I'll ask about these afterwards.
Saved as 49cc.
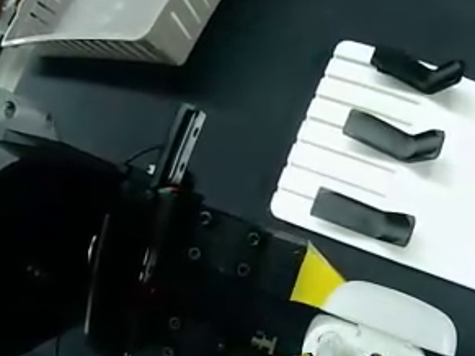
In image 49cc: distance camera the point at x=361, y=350 about 4 inches
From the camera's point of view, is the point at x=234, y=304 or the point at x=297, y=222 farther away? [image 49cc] the point at x=297, y=222
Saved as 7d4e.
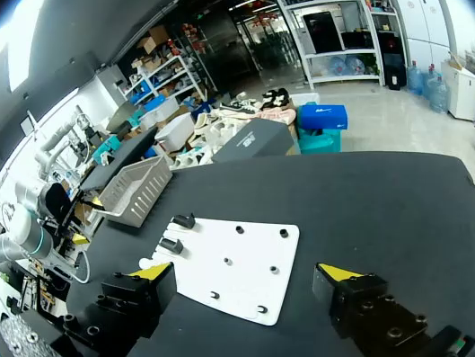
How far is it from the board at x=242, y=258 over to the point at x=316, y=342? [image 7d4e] about 7 inches
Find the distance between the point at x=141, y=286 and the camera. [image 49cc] about 5 inches
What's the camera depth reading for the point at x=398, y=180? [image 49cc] about 9 inches
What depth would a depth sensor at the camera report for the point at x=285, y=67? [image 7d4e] about 141 inches
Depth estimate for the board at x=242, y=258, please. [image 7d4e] about 11 inches
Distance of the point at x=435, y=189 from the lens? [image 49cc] about 9 inches
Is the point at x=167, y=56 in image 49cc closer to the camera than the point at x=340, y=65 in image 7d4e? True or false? true
